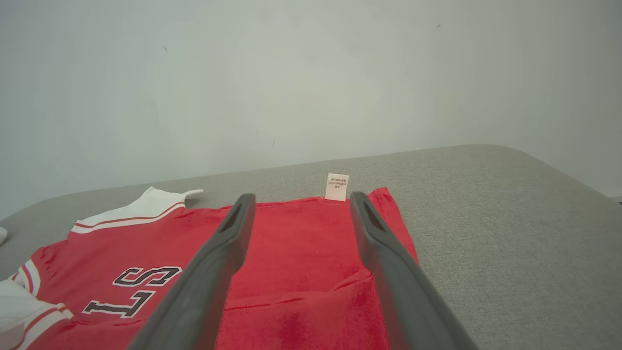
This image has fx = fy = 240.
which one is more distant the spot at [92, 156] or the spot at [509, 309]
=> The spot at [92, 156].
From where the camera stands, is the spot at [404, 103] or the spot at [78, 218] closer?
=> The spot at [78, 218].
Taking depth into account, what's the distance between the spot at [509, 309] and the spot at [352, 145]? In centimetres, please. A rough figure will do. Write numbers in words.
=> Forty-eight centimetres.
